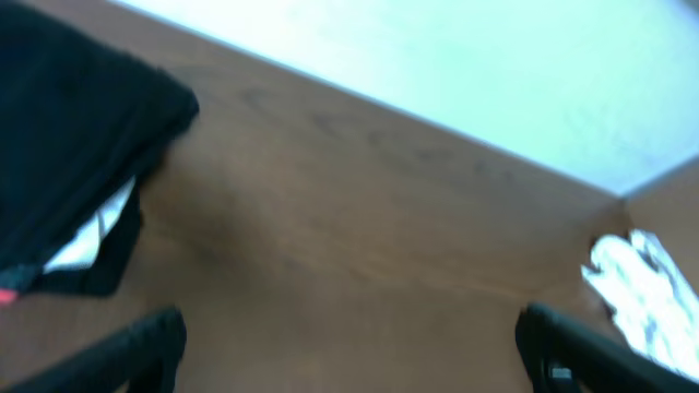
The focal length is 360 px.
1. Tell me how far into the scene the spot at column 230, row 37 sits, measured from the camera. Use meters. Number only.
0.536
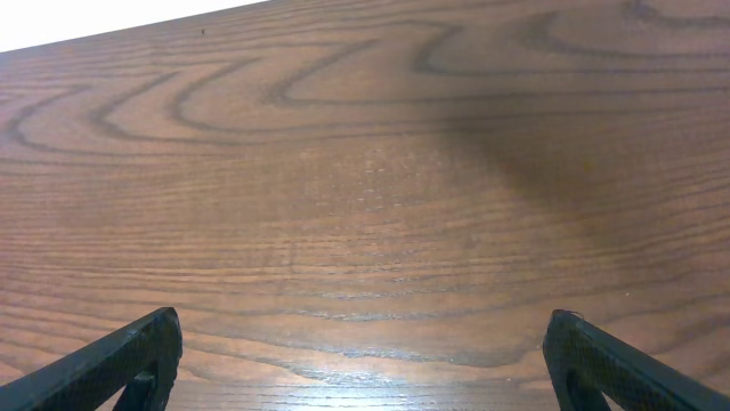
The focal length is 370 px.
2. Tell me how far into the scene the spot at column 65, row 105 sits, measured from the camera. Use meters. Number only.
0.394
